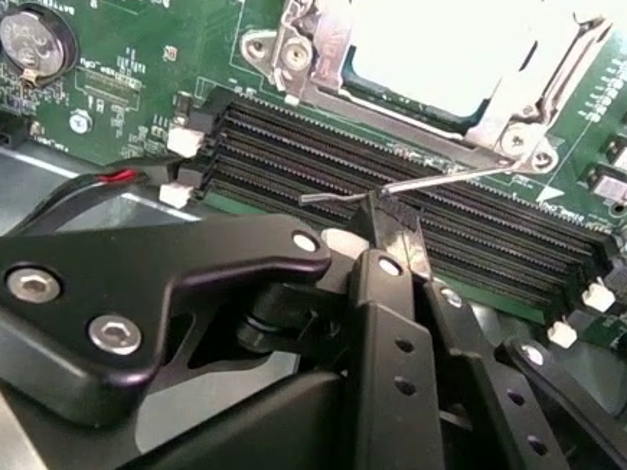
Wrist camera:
The range from the camera to the silvery cpu cover located at 303,29 is 0.164m.
From the lens, pixel 268,447 is about 0.071m away.
The distance between the lens and pixel 278,55 is 0.170m.
In camera coordinates, pixel 297,423 has a depth of 0.077m.
